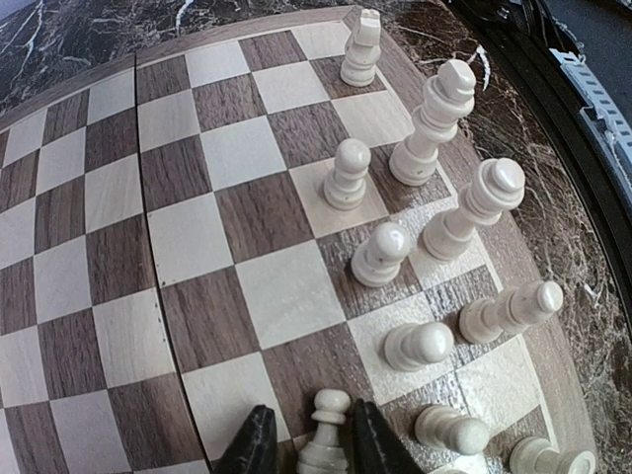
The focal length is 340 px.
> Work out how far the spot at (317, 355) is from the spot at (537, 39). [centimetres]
about 32.8 cm
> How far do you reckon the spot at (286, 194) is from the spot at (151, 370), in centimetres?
about 8.0 cm
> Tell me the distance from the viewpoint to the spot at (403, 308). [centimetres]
about 11.2 cm
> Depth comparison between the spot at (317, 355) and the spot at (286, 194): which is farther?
the spot at (286, 194)
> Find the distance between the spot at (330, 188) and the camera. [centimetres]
about 11.9 cm
